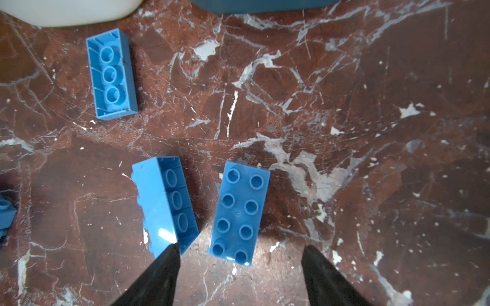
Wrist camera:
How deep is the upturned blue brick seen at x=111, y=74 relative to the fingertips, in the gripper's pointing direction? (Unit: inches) Close to 4.0 in.
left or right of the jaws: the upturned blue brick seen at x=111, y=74 The answer is left.
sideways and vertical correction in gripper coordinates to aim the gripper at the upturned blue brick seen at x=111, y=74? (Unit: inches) The gripper should go 4.2 in left and 3.1 in up.
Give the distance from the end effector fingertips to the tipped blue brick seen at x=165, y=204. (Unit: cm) Roughly 5.5 cm.
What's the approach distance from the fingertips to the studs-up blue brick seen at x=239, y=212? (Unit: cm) 2.8 cm forward.
